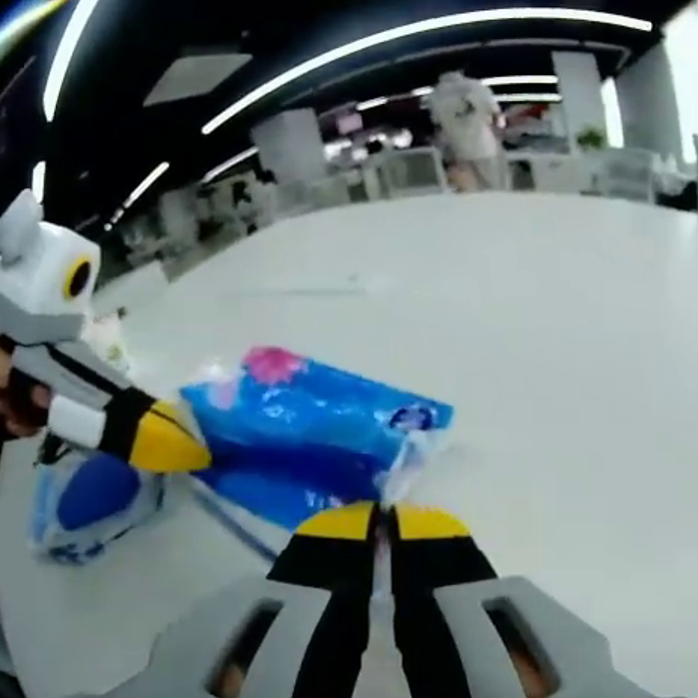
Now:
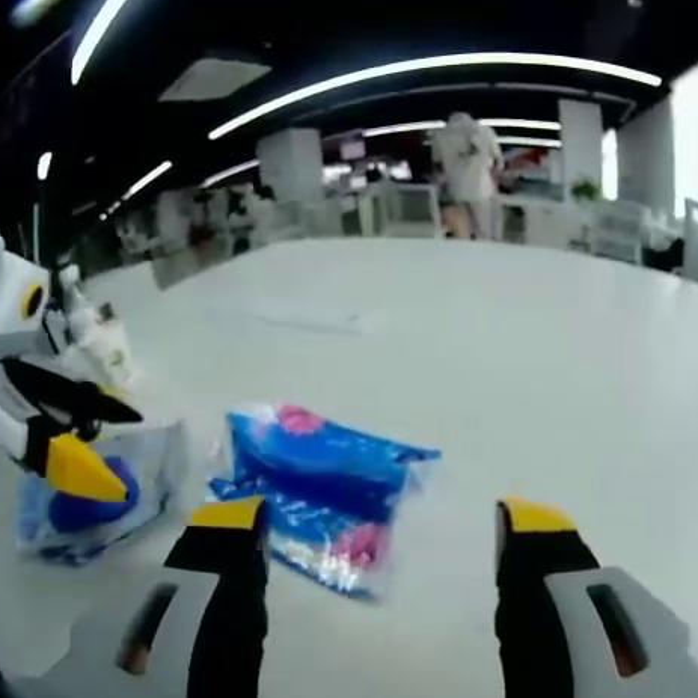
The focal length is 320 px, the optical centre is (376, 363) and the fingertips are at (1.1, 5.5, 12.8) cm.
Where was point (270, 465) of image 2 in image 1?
[238, 441]
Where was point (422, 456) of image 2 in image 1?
[428, 418]
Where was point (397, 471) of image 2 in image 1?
[389, 442]
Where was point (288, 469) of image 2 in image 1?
[259, 444]
